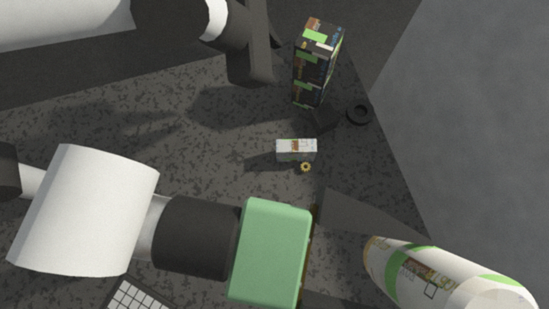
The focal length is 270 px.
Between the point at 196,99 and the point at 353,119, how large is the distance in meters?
0.390

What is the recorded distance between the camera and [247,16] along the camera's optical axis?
1.198 ft

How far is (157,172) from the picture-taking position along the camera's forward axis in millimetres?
208

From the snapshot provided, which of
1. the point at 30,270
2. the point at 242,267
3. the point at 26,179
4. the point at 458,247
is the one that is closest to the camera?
the point at 242,267

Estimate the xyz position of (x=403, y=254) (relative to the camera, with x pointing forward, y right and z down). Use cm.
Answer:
(23.0, 10.8, 8.4)

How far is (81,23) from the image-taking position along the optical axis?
10.37 inches

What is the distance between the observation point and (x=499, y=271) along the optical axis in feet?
2.531

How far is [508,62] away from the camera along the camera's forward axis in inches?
22.86

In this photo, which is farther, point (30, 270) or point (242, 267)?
point (30, 270)

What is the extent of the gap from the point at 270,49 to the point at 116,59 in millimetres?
1570

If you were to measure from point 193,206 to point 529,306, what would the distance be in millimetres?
222

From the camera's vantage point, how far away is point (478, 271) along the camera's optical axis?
0.169m

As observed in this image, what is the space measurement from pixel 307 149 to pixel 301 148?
0.014 m

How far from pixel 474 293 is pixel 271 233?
0.131m

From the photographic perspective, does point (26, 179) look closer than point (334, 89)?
Yes

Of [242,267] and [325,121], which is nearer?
[242,267]

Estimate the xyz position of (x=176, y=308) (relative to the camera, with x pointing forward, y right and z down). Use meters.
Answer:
(0.549, -0.195, 0.308)

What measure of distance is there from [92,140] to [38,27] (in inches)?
18.87

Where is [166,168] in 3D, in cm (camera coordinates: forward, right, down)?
(64.1, -25.2, 3.2)

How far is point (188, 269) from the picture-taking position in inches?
8.04

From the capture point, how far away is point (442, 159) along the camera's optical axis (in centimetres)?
87.5

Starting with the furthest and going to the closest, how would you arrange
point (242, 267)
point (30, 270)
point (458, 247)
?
point (458, 247)
point (30, 270)
point (242, 267)

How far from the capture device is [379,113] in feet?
3.959
